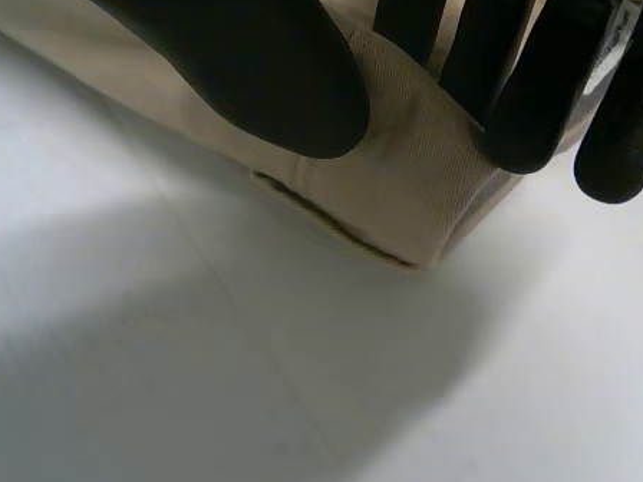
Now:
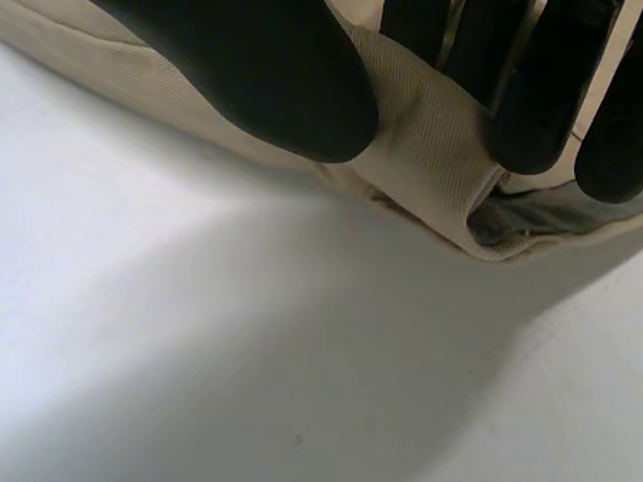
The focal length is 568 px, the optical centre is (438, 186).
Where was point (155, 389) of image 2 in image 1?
out of view
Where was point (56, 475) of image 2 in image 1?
out of view
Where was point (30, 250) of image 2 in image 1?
out of view
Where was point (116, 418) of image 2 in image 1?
out of view
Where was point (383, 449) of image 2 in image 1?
out of view
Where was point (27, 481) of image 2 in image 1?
out of view
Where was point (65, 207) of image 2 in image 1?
out of view
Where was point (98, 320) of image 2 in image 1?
out of view
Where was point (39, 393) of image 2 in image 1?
out of view
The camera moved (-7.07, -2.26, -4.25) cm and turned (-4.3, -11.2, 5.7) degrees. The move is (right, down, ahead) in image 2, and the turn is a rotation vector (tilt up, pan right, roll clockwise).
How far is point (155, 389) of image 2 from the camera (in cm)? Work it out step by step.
Same point in image 1: out of view, so can't triangulate
Estimated depth ≈ 12.7 cm
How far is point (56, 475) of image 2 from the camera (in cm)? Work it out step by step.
Same point in image 1: out of view, so can't triangulate
Estimated depth ≈ 11.3 cm
